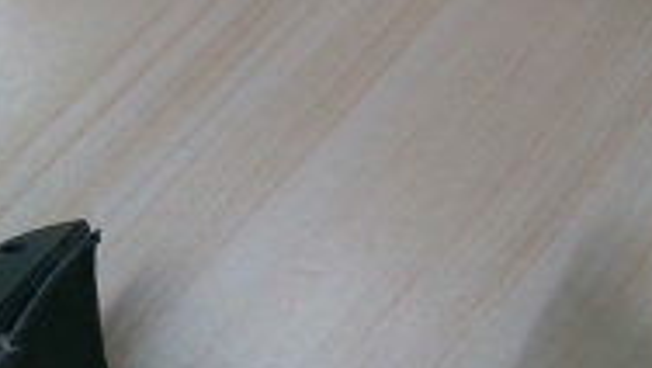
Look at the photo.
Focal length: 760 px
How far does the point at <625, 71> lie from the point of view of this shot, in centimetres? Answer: approximately 13.4 centimetres
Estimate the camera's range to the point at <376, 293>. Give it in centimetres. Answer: approximately 11.2 centimetres
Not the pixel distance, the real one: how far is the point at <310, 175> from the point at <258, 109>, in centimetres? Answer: approximately 1.6 centimetres
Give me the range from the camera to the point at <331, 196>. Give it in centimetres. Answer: approximately 12.0 centimetres
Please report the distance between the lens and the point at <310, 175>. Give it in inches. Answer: approximately 4.8 inches
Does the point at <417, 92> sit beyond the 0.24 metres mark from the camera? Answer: no
